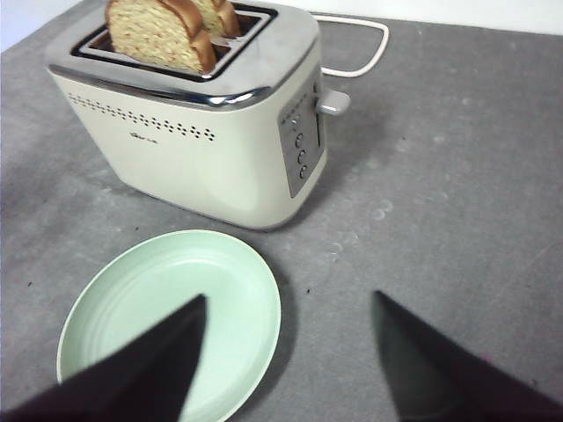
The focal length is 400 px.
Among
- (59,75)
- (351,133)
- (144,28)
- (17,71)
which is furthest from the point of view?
(17,71)

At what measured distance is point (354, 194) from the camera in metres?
0.451

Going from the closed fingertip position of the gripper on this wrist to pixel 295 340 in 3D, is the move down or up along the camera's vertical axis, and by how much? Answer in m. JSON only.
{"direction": "down", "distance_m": 0.088}

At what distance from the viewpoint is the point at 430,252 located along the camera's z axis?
393mm

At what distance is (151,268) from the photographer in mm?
407

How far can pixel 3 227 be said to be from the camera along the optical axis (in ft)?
1.589

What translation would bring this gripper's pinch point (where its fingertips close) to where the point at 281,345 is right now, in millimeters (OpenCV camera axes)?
(-8, 91, 231)

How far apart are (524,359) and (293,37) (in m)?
0.322

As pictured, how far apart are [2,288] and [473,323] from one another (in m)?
0.474

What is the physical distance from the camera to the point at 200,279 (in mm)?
402

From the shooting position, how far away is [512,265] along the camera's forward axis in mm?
374

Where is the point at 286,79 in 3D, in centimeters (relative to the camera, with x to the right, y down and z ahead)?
(-0.2, -10.1, 30.6)

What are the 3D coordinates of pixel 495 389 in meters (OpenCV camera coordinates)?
(0.037, 0.032, 0.071)

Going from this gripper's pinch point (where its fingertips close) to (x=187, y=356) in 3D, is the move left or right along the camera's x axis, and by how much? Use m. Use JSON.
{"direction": "left", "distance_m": 0.027}

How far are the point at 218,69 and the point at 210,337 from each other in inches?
9.20

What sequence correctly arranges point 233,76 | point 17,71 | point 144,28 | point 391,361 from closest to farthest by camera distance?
1. point 391,361
2. point 233,76
3. point 144,28
4. point 17,71

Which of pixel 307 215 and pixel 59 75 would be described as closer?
pixel 59 75

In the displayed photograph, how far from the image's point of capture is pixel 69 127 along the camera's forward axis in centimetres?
60.0

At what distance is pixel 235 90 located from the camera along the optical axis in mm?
292

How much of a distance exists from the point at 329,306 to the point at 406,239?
0.107 metres

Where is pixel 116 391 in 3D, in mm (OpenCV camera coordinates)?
(-31, 33, 72)

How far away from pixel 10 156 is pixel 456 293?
610 mm

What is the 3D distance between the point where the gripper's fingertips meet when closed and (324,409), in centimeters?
23.5

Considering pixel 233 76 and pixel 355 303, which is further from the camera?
pixel 355 303

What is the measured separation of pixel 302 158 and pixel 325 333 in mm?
165

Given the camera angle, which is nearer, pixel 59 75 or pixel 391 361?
pixel 391 361

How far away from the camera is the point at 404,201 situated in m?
0.436
